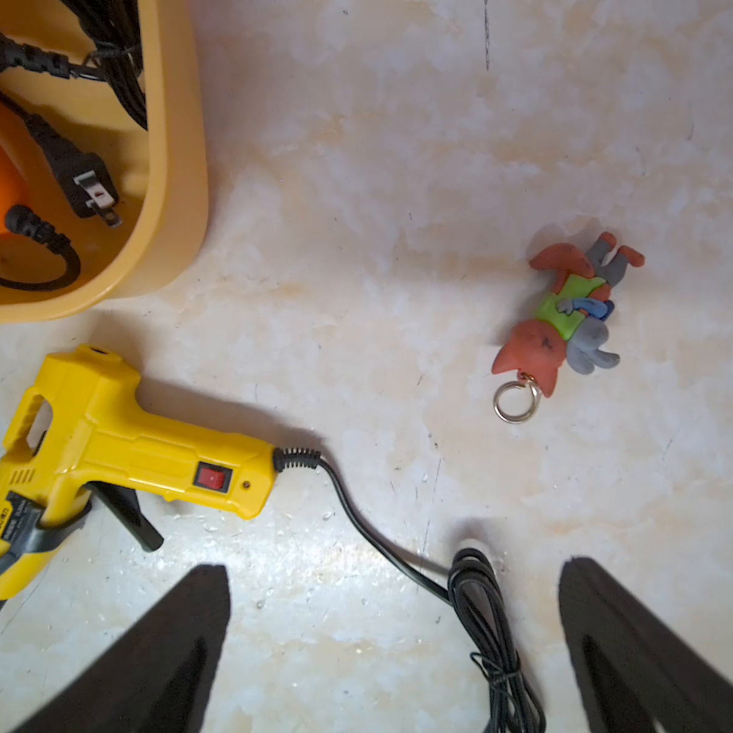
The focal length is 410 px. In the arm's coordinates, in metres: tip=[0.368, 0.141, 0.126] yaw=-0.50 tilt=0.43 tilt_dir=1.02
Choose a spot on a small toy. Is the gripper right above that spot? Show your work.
Small toy: pixel (566, 334)
Where the gripper would land: (384, 459)
Gap right in the picture ≈ 0.083 m
Gap up in the picture ≈ 0.060 m
Picture right, in the arm's axes = (cos(yaw), sin(yaw)) = (cos(-0.50), sin(-0.50)) = (0.878, -0.479)
Picture up, in the arm's axes = (-sin(yaw), cos(yaw)) = (0.479, 0.878)
Move = gap right × picture right + gap up × picture up = 0.083 × (0.878, -0.479) + 0.060 × (0.479, 0.878) = (0.102, 0.013) m
Goal = tip + move = (0.368, 0.141) + (0.102, 0.013) = (0.470, 0.154) m
Distance to move = √(0.102² + 0.013²) = 0.103 m
Lined up (within 0.02 m)? 0.103 ≥ 0.02, so no
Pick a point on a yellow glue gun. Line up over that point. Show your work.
Yellow glue gun: pixel (110, 451)
Where the gripper would land: (384, 459)
Gap right in the picture ≈ -0.123 m
Gap up in the picture ≈ 0.009 m
Picture right, in the arm's axes = (cos(yaw), sin(yaw)) = (cos(-0.50), sin(-0.50)) = (0.878, -0.479)
Picture up, in the arm's axes = (-sin(yaw), cos(yaw)) = (0.479, 0.878)
Move = gap right × picture right + gap up × picture up = -0.123 × (0.878, -0.479) + 0.009 × (0.479, 0.878) = (-0.104, 0.067) m
Goal = tip + move = (0.368, 0.141) + (-0.104, 0.067) = (0.264, 0.208) m
Distance to move = √((-0.104)² + 0.067²) = 0.124 m
Lined up before moving (within 0.02 m)? 0.124 ≥ 0.02, so no
